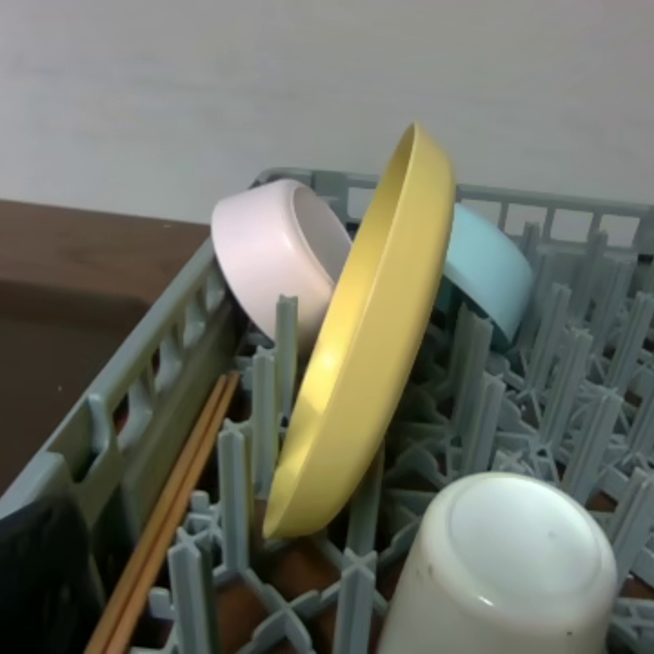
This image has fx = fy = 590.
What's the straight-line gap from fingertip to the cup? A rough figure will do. Roughly 0.08 m.
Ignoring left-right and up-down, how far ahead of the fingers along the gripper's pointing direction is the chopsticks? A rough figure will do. Roughly 0.14 m.
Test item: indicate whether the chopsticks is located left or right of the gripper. Left.
